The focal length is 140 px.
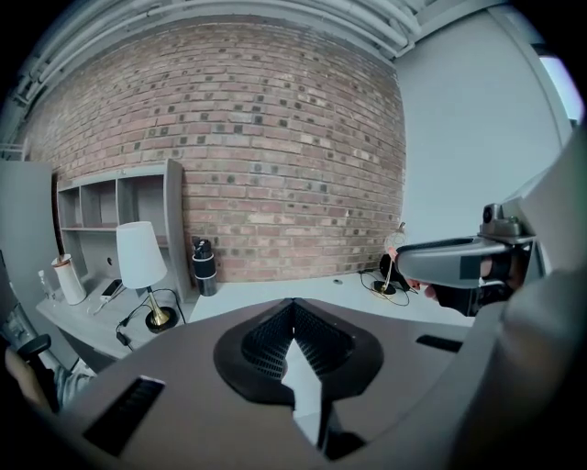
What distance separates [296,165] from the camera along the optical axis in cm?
61.8

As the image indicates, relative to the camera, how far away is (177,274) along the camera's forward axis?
1.505 ft

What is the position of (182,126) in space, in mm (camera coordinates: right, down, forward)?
(-488, -478, 430)

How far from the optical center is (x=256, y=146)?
54.9 centimetres

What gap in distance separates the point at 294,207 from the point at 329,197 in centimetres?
19.8

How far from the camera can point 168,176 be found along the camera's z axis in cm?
37.5

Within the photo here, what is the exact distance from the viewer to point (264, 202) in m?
0.621

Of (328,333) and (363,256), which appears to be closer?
(328,333)

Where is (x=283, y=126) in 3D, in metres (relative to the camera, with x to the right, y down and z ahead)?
(-0.038, -0.498, 0.553)

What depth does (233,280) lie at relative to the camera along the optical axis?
0.667 m

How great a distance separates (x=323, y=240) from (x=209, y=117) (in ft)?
2.736

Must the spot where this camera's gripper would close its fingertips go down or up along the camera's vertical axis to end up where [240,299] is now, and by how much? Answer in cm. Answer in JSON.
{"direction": "down", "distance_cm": 24.2}

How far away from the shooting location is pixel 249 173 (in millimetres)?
570

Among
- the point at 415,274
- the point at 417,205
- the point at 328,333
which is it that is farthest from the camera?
the point at 417,205

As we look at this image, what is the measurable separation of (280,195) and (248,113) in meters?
0.419

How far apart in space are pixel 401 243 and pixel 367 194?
37.8 centimetres

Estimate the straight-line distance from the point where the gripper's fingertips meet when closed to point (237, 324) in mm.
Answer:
62

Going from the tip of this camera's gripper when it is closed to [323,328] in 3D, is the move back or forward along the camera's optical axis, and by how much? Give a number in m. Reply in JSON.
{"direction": "back", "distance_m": 0.044}

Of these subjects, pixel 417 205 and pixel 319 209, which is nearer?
pixel 319 209

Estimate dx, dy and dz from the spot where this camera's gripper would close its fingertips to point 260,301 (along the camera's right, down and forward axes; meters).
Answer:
(-0.148, 0.248, 0.453)

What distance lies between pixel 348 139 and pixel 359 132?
11.0 cm

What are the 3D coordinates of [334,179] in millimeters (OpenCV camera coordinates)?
(222, -281, 685)

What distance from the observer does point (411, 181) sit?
2.598 ft

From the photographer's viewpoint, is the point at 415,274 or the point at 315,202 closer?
the point at 415,274

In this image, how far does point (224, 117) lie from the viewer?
474mm

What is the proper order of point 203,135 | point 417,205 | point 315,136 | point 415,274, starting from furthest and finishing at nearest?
point 417,205 > point 315,136 > point 203,135 > point 415,274

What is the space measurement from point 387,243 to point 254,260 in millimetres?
644
